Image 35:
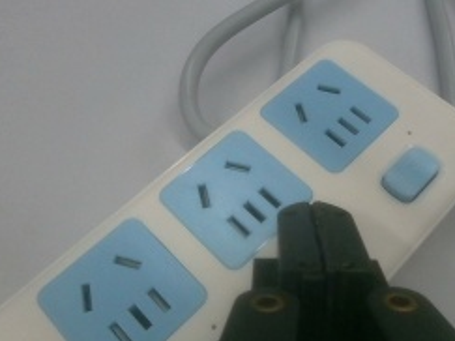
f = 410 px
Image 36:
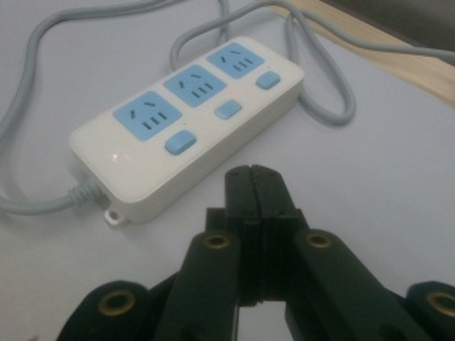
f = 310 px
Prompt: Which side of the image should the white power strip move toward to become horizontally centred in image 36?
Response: right

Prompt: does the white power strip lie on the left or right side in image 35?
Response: right

